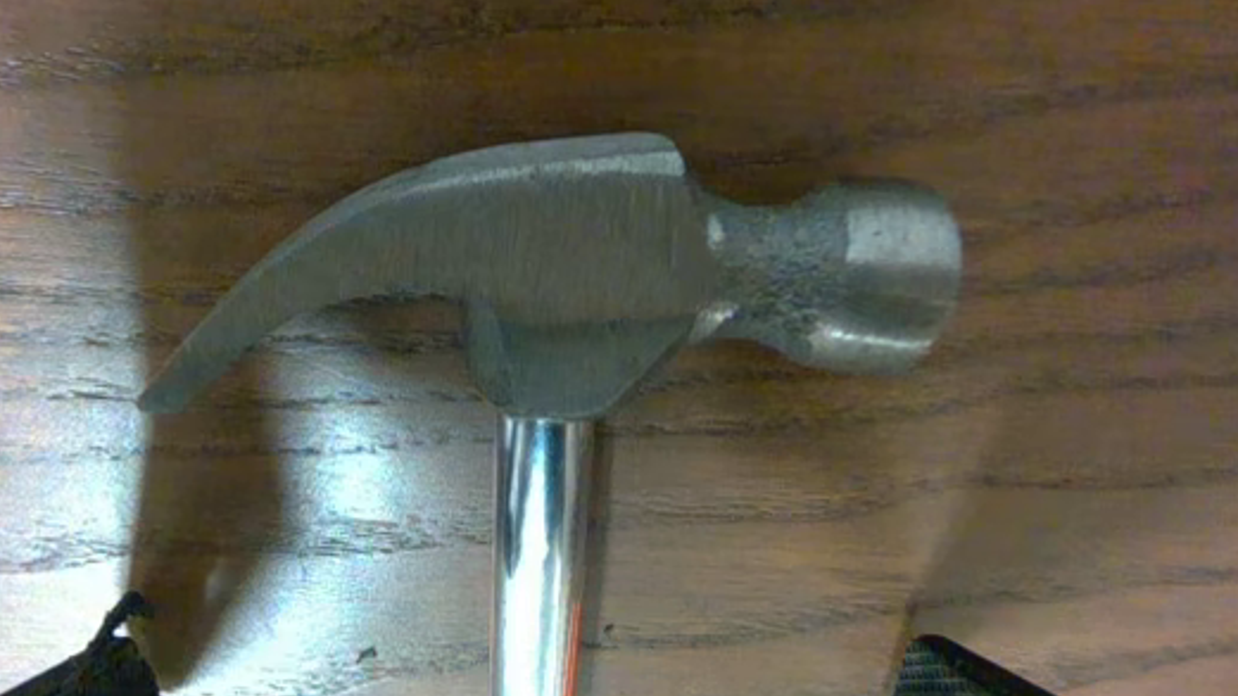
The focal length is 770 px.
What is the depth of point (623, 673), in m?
0.099
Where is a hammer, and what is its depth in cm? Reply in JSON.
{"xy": [602, 264], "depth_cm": 6.1}
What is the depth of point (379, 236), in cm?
6.2
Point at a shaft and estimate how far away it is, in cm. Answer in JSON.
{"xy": [542, 495], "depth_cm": 8.1}
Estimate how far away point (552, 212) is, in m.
0.060
